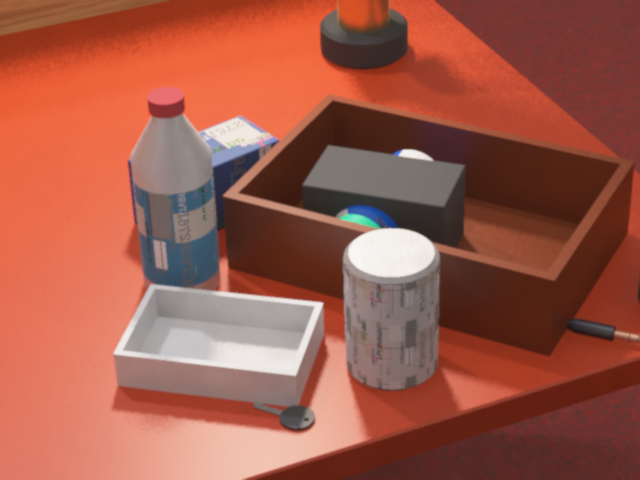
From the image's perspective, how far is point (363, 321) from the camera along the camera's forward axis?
4.097ft

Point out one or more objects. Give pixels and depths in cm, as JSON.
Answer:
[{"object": "can", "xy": [391, 309], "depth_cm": 123.3}, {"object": "tray", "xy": [220, 345], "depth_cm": 133.3}]

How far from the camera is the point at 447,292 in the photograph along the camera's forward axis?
4.357ft

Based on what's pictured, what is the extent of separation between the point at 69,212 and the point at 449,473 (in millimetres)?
974

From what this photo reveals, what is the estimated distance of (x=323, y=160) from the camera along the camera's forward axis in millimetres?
1432

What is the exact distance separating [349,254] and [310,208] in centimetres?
16.9

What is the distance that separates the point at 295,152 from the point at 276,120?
17.7cm

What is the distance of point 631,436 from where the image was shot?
2373 millimetres

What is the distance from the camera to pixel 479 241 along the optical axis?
1.449 meters

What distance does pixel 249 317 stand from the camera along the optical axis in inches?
53.04

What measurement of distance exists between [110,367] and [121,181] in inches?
11.41

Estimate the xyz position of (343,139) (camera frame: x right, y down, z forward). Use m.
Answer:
(0.022, -0.096, 1.544)

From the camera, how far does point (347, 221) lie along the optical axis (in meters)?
1.351

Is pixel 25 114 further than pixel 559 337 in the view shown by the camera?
Yes

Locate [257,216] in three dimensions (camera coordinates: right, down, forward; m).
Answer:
(-0.053, -0.020, 1.383)

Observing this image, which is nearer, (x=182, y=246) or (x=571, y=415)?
(x=182, y=246)

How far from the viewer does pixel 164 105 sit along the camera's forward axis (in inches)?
51.37

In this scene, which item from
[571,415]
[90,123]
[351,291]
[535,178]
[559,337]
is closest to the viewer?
[351,291]
